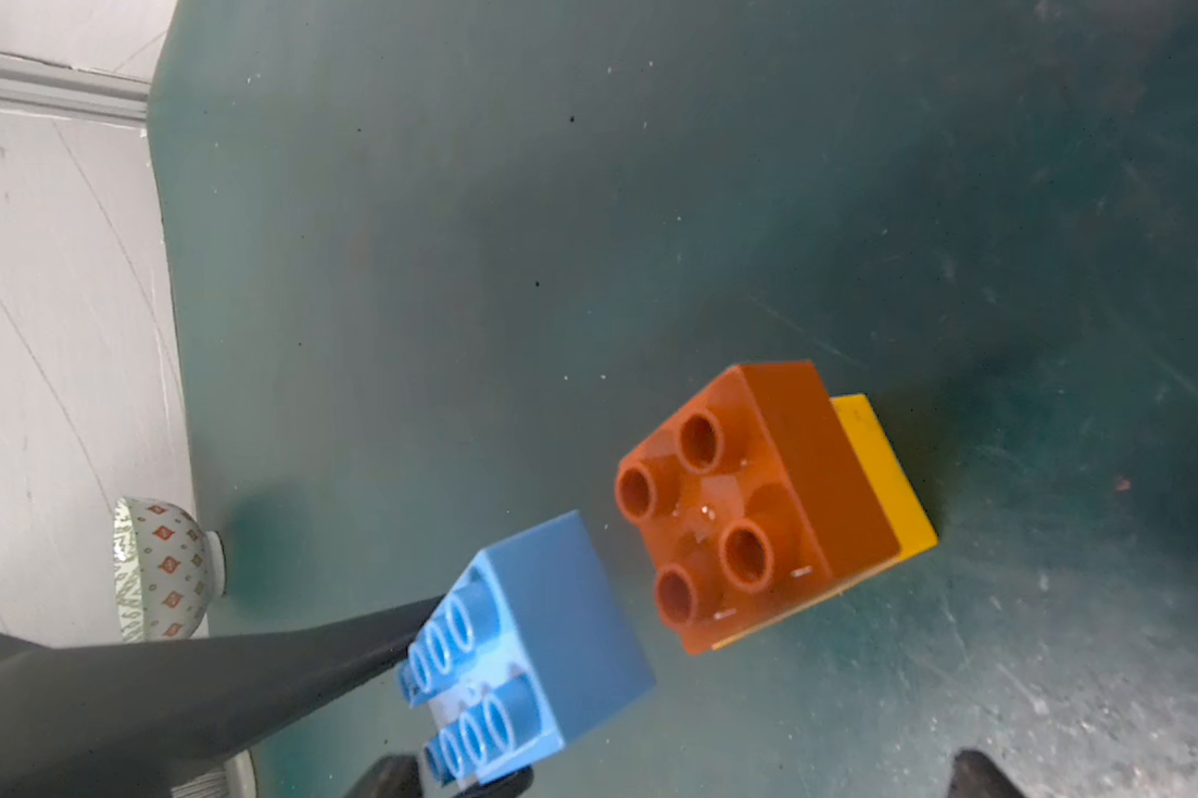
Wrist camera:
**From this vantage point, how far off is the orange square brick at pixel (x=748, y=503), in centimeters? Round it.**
10 cm

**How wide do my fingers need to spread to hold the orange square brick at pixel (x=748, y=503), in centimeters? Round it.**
3 cm

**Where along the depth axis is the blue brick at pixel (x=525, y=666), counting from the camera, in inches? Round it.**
5 in

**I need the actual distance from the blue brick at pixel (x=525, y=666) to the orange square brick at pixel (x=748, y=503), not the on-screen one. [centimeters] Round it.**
5 cm

